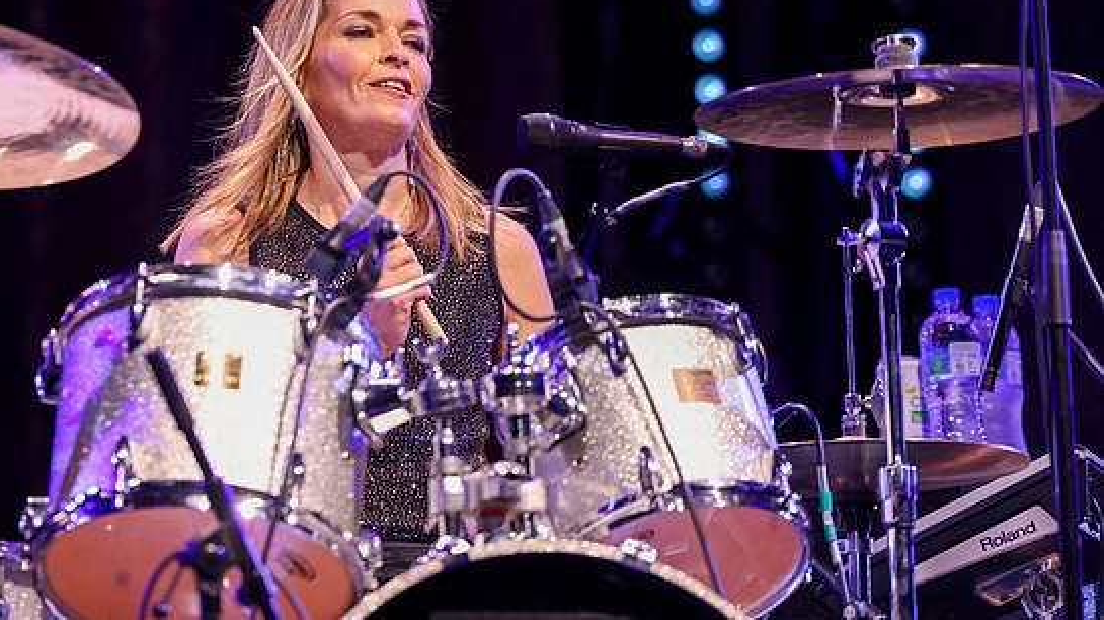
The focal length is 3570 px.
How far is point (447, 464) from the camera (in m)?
4.980
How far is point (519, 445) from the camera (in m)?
5.035
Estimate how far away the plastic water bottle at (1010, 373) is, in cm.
881.2
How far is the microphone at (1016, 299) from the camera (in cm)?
603.9
